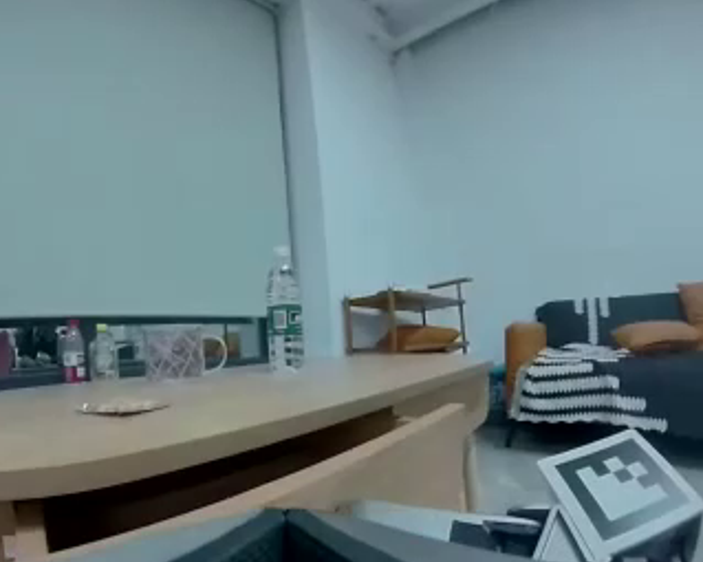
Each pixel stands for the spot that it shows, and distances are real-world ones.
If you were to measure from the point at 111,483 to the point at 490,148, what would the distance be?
2.539 m

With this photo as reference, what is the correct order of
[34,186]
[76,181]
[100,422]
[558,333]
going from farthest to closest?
[558,333] → [76,181] → [34,186] → [100,422]

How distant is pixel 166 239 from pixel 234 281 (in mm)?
330

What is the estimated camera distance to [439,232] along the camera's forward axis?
233.2 cm

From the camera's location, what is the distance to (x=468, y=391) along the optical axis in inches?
23.08

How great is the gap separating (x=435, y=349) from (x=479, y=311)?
74.3 cm

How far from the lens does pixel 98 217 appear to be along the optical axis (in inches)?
37.07

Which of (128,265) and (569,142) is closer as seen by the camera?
(128,265)

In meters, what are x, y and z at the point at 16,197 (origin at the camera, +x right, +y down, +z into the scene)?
(-1.013, -0.325, 0.735)

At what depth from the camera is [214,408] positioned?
0.805 ft

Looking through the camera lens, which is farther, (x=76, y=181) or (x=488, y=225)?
(x=488, y=225)

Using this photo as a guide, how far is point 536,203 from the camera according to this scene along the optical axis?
2019 millimetres

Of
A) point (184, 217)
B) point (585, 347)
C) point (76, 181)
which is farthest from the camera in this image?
point (585, 347)

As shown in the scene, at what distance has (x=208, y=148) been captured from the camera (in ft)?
4.440

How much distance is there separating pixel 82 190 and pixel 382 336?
1.483 metres

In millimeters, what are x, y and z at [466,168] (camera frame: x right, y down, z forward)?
(780, -769, 2286)

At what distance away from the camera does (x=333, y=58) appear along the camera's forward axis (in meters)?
1.910

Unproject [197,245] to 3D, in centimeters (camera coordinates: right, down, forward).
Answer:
(-59.5, -15.6, 122.7)

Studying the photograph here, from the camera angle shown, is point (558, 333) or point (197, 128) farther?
point (558, 333)

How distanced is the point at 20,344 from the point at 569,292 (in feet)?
8.707

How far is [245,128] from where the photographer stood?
1542mm

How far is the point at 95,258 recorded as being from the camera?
0.911 meters

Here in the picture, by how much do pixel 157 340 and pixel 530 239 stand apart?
2.128m
